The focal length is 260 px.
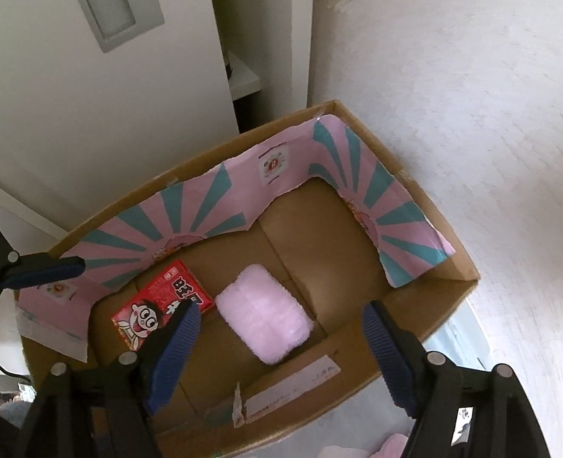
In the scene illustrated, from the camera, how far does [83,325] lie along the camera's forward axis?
0.181 metres

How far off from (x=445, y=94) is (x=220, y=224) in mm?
190

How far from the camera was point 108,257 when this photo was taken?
170 mm

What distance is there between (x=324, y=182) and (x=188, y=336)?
0.179 m

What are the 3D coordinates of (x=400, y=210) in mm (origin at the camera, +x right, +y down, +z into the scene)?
(77, -12, 158)

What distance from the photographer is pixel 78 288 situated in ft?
0.571

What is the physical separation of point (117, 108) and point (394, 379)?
244mm

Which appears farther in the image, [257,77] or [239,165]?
[257,77]

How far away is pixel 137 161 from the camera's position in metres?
0.223

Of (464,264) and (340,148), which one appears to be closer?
(464,264)

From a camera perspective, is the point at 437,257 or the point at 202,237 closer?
the point at 437,257

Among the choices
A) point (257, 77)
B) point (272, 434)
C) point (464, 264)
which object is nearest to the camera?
point (272, 434)

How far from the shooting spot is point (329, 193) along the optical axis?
0.744ft

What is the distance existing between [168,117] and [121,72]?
6.8 cm

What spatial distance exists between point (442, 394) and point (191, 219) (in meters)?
0.179

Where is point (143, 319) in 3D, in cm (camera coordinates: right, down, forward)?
(-10.6, 6.9, 17.2)

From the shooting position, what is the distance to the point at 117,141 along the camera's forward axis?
0.625 ft

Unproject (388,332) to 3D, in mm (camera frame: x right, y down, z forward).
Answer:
(38, 36, 81)

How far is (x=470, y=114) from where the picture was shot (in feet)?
0.397

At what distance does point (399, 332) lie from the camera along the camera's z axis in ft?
0.263

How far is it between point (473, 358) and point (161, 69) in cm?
36.5

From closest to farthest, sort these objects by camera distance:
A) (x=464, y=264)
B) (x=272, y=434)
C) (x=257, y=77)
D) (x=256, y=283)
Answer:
(x=272, y=434)
(x=464, y=264)
(x=256, y=283)
(x=257, y=77)

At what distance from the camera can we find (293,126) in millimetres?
169
